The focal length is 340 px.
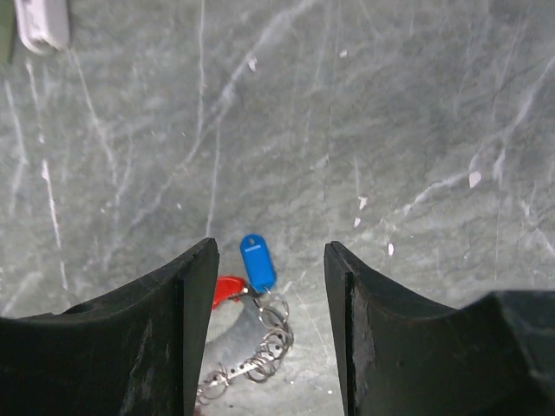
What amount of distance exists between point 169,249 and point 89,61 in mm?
212

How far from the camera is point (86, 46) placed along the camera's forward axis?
34.8 cm

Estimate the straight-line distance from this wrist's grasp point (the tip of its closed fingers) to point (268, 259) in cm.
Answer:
13.5

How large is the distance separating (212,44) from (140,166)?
132mm

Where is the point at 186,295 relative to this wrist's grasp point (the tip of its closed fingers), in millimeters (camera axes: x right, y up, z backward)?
(-26, -10, 49)

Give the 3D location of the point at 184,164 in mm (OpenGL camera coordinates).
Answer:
(-91, 38, -311)

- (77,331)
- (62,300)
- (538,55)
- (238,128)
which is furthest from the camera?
(62,300)

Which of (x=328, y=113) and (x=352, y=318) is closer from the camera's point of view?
(x=352, y=318)

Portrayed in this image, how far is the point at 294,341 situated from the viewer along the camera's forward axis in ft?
0.913

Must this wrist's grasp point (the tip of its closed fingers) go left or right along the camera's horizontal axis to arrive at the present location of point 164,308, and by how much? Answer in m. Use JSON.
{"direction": "left", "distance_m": 0.025}

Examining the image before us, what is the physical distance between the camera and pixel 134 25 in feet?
1.074

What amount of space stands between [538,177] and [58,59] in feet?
1.489

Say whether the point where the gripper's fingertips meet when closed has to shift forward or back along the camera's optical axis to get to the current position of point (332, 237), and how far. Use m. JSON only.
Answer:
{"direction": "forward", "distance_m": 0.117}

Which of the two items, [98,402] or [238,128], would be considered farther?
[238,128]

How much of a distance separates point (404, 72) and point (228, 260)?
0.673 ft

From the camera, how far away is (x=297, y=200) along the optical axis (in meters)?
0.276

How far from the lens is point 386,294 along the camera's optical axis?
0.085m

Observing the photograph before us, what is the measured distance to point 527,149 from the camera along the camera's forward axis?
22.3cm

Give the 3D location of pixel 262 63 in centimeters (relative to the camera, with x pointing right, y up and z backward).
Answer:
(-1.8, 11.9, -28.4)

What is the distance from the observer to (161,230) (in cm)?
32.0

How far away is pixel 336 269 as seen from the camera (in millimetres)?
116

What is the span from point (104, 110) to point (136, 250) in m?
0.145

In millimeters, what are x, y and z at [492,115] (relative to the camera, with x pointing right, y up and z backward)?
(141, 61, -229)

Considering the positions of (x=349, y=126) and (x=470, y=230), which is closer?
(x=470, y=230)

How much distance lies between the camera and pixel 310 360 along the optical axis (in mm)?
274

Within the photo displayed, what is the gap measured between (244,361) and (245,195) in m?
0.144

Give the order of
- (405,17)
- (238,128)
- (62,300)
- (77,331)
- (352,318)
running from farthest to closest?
(62,300) → (238,128) → (405,17) → (352,318) → (77,331)
